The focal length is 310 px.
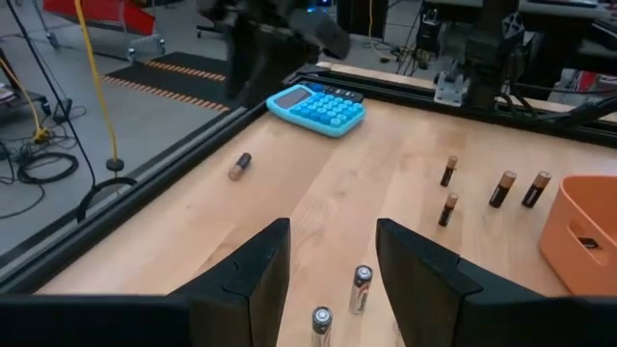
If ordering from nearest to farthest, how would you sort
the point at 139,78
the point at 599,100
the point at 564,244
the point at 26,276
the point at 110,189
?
the point at 26,276
the point at 564,244
the point at 599,100
the point at 110,189
the point at 139,78

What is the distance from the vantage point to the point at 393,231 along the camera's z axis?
0.091m

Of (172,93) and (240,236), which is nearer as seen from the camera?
(240,236)

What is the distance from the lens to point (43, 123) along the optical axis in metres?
2.194

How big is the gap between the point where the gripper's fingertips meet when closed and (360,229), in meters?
0.249

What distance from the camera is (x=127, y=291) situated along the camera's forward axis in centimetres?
27.8

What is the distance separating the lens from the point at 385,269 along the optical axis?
9.7 cm

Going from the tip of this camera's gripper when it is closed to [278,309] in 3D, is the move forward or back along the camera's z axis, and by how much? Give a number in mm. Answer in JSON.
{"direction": "back", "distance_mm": 29}

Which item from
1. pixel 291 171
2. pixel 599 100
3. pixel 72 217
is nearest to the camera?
pixel 291 171

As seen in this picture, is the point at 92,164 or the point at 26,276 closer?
the point at 26,276

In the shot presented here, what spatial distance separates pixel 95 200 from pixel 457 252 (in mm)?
1490

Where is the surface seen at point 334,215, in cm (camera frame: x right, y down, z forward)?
(2.7, 4.5, 36.8)

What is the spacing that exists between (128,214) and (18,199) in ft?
5.849

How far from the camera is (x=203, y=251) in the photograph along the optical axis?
1.043 ft

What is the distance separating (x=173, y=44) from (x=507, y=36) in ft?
13.479

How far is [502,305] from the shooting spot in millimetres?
49

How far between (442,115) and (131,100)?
8.649 ft

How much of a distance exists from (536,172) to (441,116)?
195 millimetres

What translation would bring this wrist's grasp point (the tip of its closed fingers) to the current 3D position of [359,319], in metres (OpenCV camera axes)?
(0.031, 0.104, 0.158)

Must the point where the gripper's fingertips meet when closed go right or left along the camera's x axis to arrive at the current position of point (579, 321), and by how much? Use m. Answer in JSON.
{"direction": "right", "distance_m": 0.022}

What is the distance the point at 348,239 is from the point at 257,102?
173mm

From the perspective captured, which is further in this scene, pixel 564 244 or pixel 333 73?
pixel 333 73

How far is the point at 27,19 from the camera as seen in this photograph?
3642 mm

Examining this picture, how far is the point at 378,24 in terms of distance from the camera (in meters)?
4.004

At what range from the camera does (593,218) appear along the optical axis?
1.130 ft

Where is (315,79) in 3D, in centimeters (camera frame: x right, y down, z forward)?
(1.0, -21.0, 67.4)

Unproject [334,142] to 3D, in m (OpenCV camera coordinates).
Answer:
(0.037, -0.055, 0.501)
